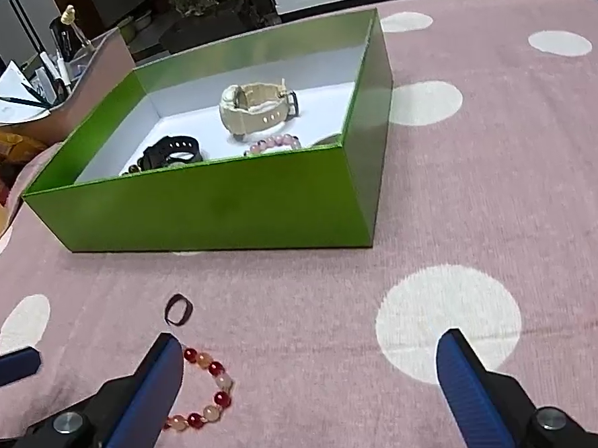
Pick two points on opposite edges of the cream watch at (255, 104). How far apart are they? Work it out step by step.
Actual span: about 6.7 cm
Endpoints: (221, 118), (291, 90)
Span in the image = sqrt((291 - 221)^2 + (118 - 90)^2) = 75 px
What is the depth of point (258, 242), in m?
0.26
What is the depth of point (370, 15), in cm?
32.2
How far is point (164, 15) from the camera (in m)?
3.21
